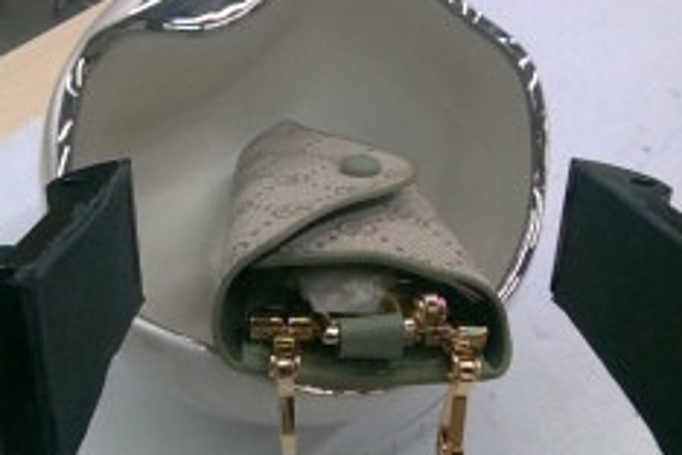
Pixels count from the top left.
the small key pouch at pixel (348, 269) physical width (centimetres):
5.4
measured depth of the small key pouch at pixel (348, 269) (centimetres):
13.2
